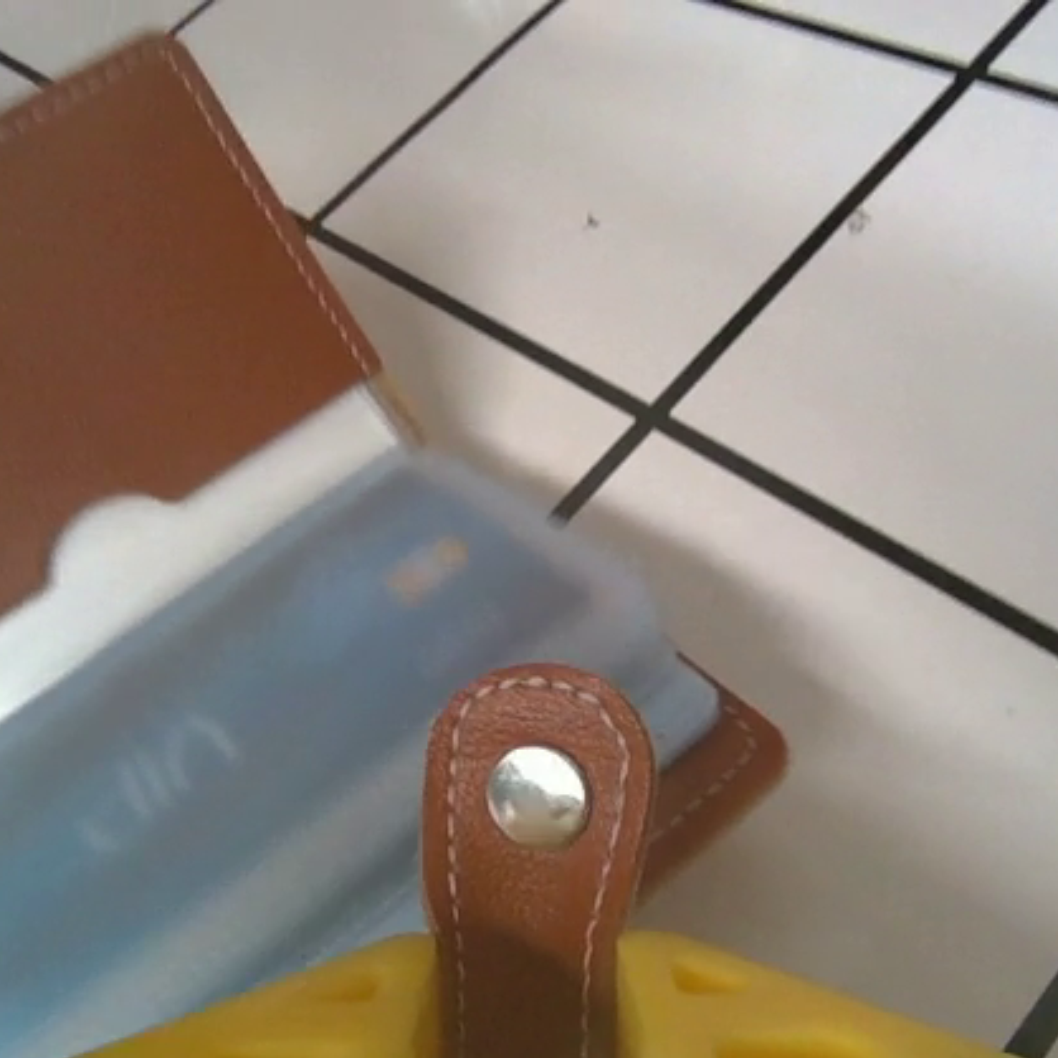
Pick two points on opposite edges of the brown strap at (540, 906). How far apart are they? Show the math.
True size ≈ 1.7 cm
Opposite edges: (429, 906), (628, 906)
Size in pixels = 628 - 429 = 199 px
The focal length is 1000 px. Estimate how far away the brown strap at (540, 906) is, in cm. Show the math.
Depth = focal length * true size / size in pixels = 1000 * 1.7 / 199 = 8.5 cm
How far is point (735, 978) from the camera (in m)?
0.079
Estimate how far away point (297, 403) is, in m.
0.160
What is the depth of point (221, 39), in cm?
27.0
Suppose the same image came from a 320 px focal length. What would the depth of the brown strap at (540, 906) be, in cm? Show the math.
Depth = focal length * true size / size in pixels = 320 * 1.7 / 199 = 2.7 cm
